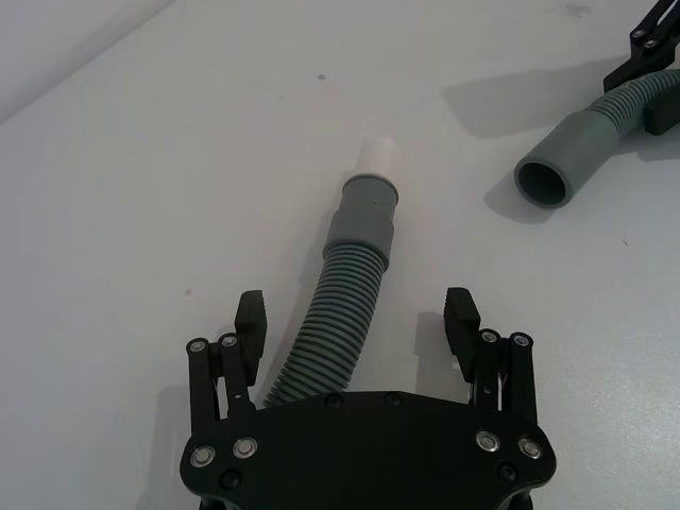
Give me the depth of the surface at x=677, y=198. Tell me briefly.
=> That's 0.202 m.
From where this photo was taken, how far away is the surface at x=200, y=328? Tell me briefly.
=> Roughly 0.158 m from the viewpoint.
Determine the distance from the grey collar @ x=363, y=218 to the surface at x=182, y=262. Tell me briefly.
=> Around 0.079 m.
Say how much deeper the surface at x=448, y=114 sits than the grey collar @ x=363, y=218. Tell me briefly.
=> It's 0.077 m deeper.
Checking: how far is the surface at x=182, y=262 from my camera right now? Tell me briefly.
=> 0.173 m.
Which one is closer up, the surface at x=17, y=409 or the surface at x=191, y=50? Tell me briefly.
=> The surface at x=17, y=409 is closer.
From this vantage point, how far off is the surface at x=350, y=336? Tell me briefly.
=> Roughly 0.128 m from the viewpoint.
